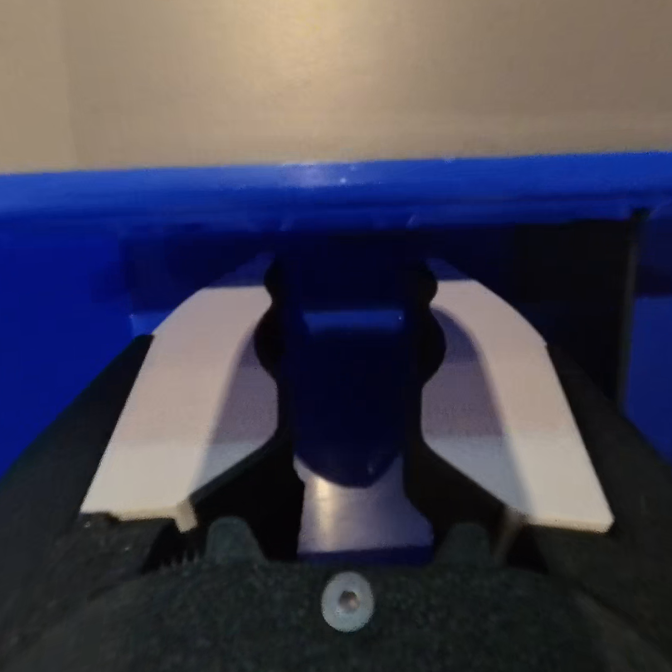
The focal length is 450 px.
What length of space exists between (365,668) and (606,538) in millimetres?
36

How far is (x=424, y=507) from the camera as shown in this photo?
0.079m

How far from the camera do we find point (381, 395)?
0.572 ft

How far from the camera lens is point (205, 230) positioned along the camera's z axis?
153mm

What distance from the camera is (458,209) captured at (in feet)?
0.236

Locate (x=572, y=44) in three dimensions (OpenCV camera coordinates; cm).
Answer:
(7.9, -9.8, 13.7)

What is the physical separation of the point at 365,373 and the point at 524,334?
0.084 metres

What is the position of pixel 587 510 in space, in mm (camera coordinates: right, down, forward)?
(35, 24, 64)

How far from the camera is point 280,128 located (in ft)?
0.476

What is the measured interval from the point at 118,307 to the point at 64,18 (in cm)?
9.3

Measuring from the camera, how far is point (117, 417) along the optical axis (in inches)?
3.06

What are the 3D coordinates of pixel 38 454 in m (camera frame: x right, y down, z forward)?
(-0.045, 0.017, 0.072)

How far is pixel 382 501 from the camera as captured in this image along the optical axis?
0.190m

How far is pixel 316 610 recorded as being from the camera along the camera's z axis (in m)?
0.052

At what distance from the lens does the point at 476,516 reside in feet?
0.226
